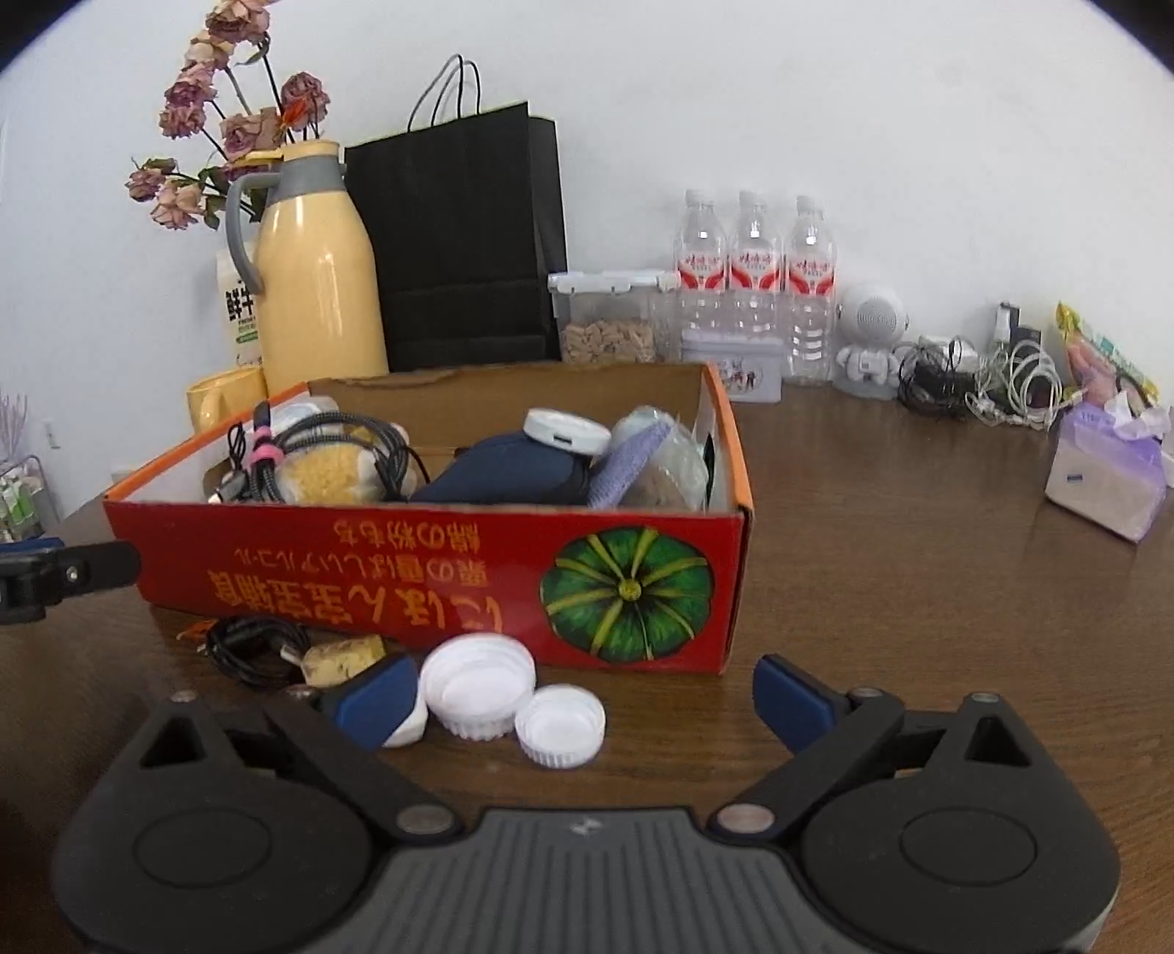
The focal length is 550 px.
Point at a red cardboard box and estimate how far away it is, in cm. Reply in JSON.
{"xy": [412, 580], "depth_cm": 19.7}
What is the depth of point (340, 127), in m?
0.565
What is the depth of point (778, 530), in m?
0.300
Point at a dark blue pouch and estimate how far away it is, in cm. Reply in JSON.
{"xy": [507, 470], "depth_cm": 22.5}
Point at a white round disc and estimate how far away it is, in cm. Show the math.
Pixel: (566, 430)
Edges: (524, 419), (608, 444)
Size in pixels = √((608 - 524)² + (444 - 419)²) = 88 px
Actual size ≈ 4.0 cm
Depth = focal length · actual size / size in pixels = 550 · 4.0 / 88 = 25.0 cm
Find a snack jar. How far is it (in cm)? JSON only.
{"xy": [610, 316], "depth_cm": 52.2}
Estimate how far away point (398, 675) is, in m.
0.120
